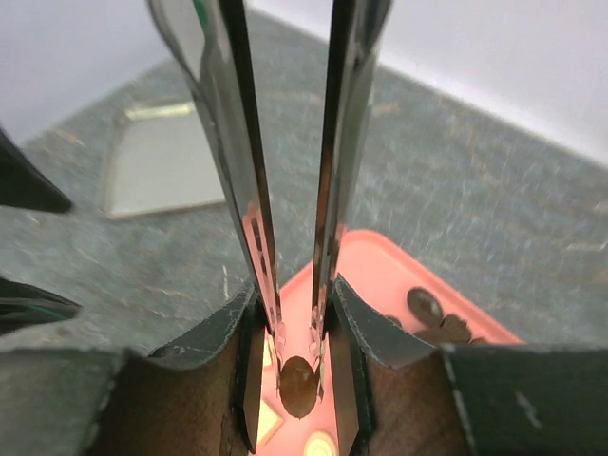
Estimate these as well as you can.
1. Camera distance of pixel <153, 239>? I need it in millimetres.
About 395 mm.
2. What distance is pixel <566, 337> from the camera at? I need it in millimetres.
About 318 mm.
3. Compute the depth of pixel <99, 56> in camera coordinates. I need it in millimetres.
About 574 mm.
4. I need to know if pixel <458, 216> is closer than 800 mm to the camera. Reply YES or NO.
YES.
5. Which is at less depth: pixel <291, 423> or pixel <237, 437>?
Pixel <237, 437>.
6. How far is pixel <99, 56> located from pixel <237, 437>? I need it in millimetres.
About 665 mm.
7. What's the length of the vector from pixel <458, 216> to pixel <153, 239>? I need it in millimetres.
About 325 mm.
